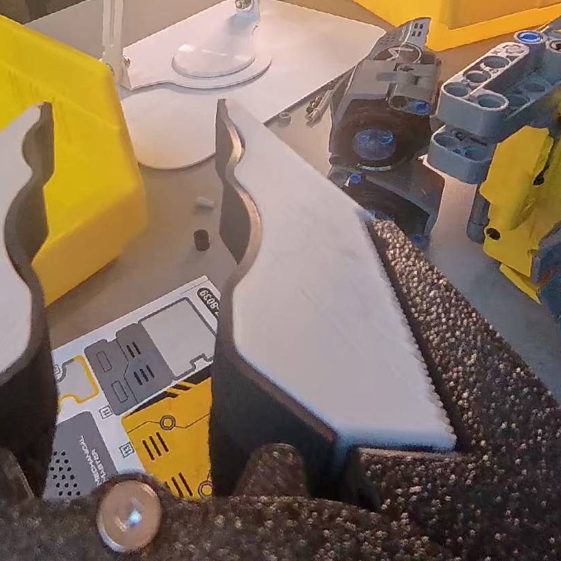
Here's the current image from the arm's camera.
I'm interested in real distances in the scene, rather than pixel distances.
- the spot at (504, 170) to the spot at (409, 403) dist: 153 mm
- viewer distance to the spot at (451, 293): 92 mm
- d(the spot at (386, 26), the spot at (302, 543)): 440 mm
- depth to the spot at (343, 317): 85 mm
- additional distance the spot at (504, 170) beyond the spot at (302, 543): 149 mm
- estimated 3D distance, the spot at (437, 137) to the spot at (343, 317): 92 mm
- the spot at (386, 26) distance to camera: 429 mm
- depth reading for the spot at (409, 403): 76 mm
